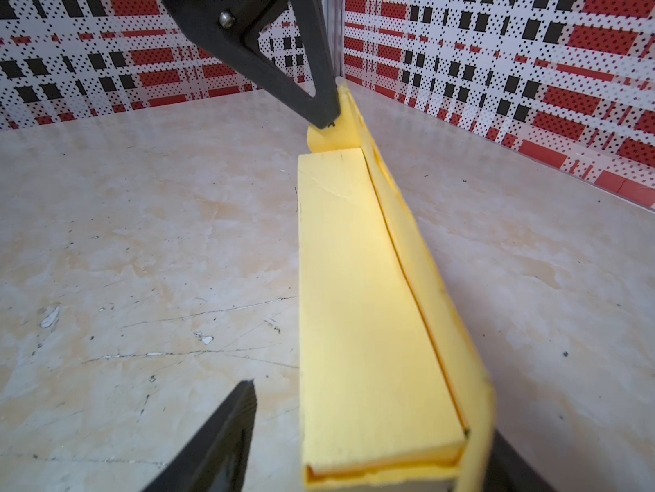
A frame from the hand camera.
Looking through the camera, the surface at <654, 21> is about 28 centimetres away.
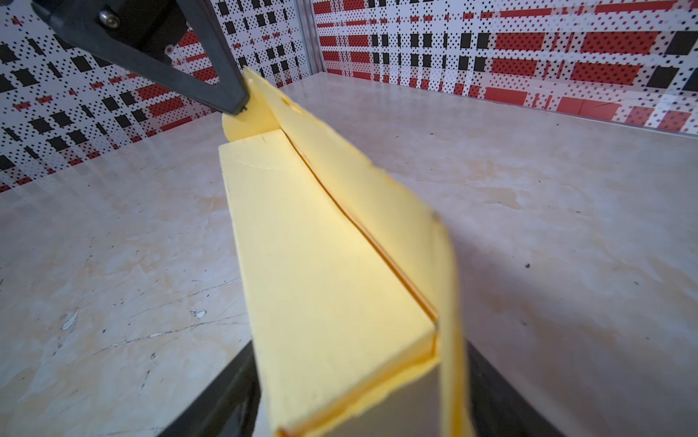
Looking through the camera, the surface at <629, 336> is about 14 centimetres away.
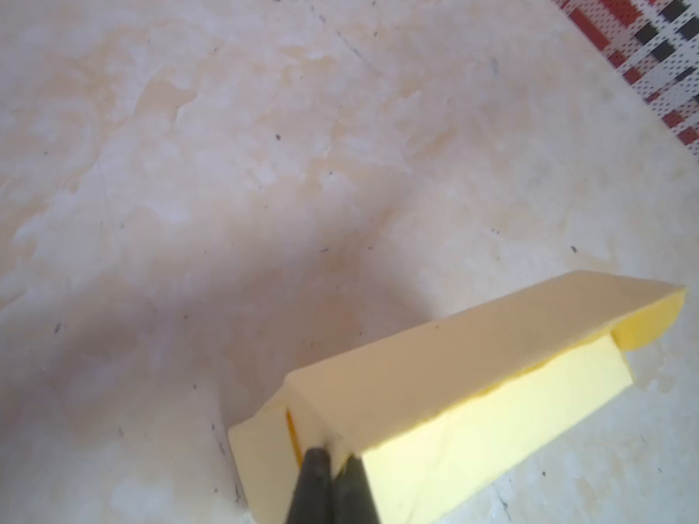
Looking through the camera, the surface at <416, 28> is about 38 centimetres away.
